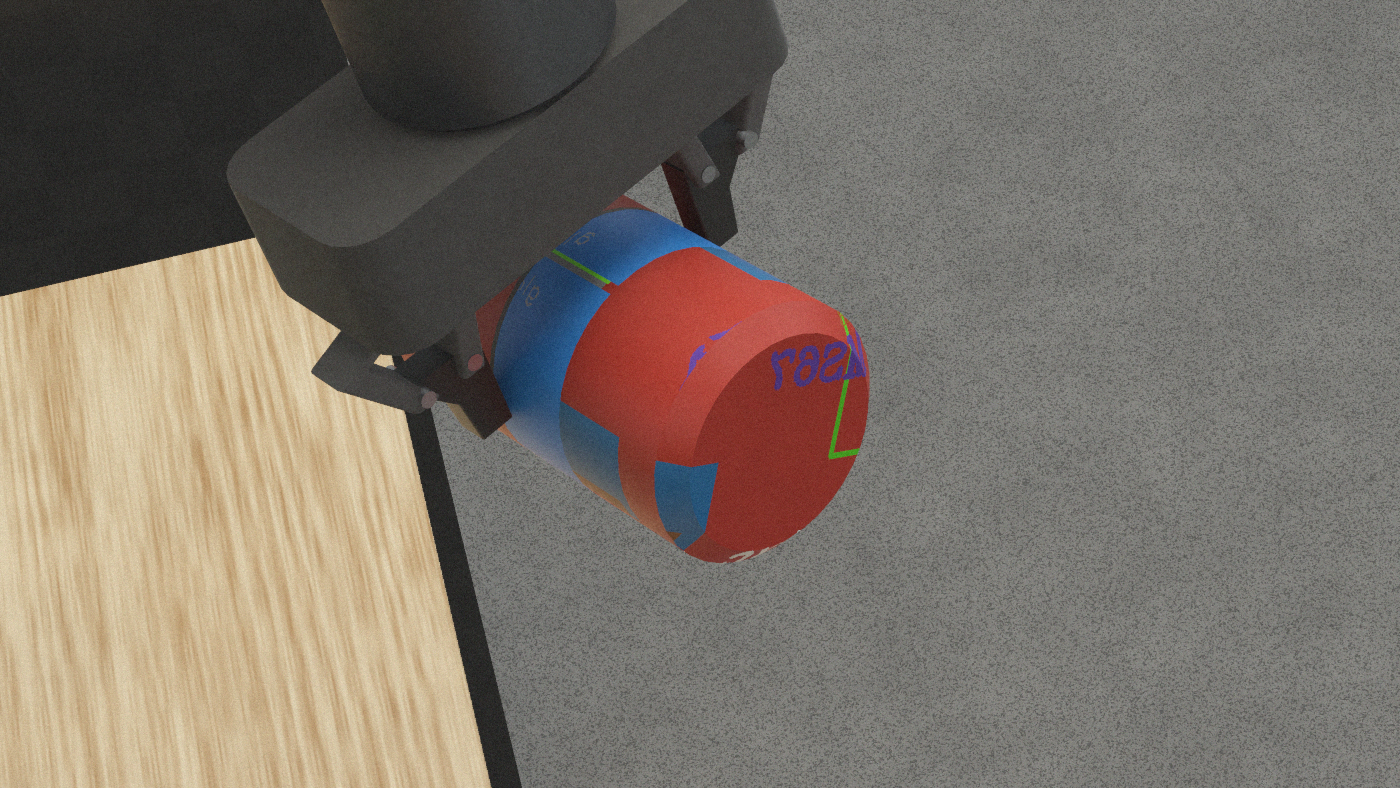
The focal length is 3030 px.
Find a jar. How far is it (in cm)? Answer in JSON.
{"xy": [679, 383], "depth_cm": 71.2}
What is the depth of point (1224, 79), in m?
2.17
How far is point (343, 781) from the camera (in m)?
1.05
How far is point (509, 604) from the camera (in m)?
1.92
